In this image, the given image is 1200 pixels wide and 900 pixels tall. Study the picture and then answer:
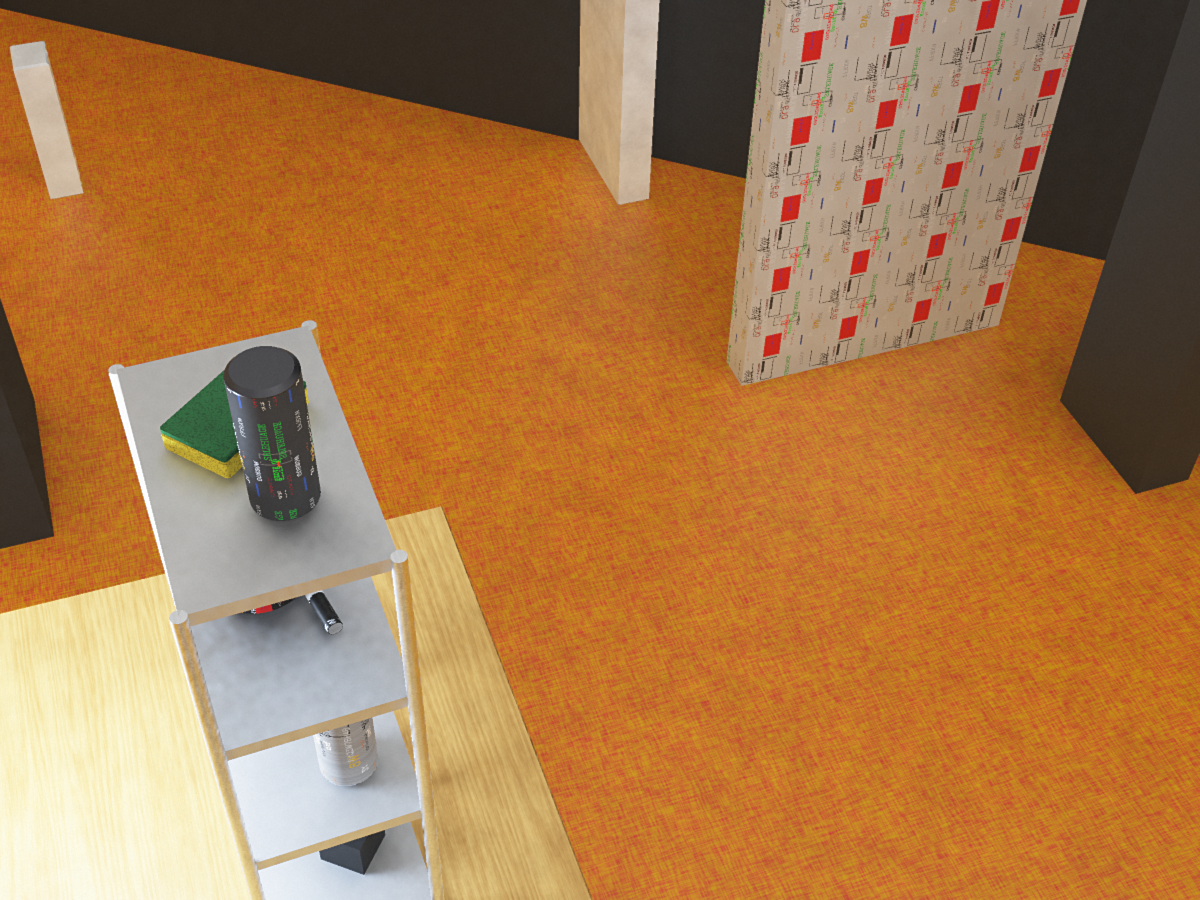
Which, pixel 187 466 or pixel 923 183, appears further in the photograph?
pixel 923 183

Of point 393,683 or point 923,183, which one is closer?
point 393,683

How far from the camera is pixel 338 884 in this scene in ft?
4.921

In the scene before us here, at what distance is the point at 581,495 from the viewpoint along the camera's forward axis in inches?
106.62

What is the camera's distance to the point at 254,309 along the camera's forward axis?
3.041m

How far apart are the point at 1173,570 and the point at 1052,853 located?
0.628 m

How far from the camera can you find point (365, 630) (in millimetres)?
1287

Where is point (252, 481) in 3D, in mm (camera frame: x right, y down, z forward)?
(-252, 23, 1113)

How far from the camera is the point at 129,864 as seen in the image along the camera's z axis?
60.06 inches

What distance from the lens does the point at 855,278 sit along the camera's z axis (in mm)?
2812

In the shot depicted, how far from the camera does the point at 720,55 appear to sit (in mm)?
3195

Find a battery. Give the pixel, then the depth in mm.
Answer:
[325,612], 1282 mm

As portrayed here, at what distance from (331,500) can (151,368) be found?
218 millimetres

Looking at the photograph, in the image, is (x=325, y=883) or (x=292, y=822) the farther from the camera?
(x=325, y=883)

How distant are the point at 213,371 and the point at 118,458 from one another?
1593 millimetres

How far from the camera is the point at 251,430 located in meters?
1.070

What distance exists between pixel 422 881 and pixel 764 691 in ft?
3.333

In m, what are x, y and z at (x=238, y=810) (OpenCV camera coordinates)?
(-0.296, 0.295, 1.254)
